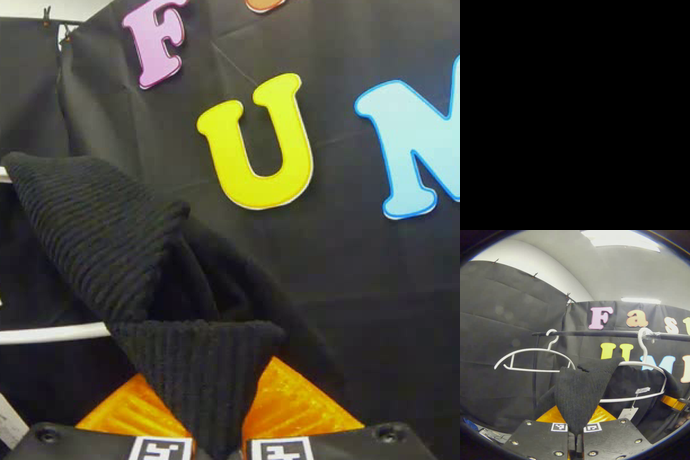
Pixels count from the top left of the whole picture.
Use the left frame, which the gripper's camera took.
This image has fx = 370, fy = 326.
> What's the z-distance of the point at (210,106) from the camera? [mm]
Roughly 897mm from the viewpoint.
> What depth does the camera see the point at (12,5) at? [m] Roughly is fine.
About 1.43m from the camera.
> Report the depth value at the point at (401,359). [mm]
667mm.
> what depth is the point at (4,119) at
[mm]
Maybe 1168mm.
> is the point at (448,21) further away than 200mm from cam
Yes.
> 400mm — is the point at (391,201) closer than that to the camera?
No.
